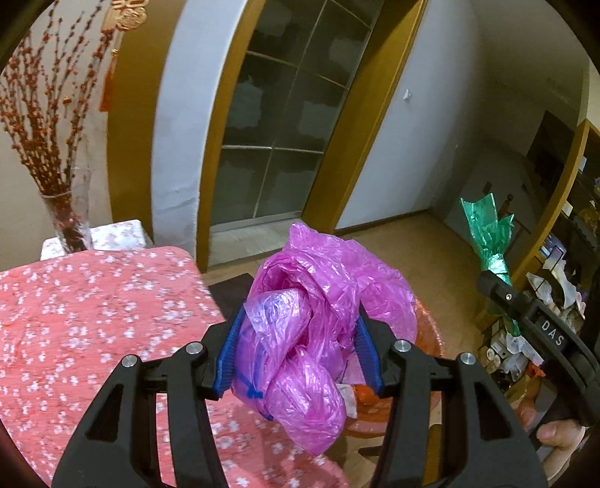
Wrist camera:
Distance from the crumpled pink bag at (x=319, y=300) to pixel (x=257, y=249)?
A) 2.5 m B) 1.4 m C) 4.5 m D) 0.8 m
B)
Depth-wise, pixel (x=473, y=136) or pixel (x=240, y=188): which comes first?
A) pixel (x=240, y=188) B) pixel (x=473, y=136)
A)
Estimate the camera's range to the crumpled pink bag at (x=319, y=300). No need to be exact.
0.1 m.
